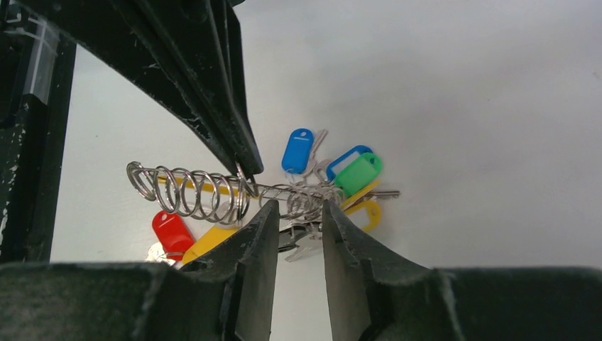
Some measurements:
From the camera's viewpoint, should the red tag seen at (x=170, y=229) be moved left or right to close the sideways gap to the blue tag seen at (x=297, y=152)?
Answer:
right
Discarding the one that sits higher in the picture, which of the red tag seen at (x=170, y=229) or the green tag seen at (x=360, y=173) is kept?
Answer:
the red tag
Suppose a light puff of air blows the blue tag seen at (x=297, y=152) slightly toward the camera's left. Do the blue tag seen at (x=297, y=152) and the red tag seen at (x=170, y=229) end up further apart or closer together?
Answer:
closer together
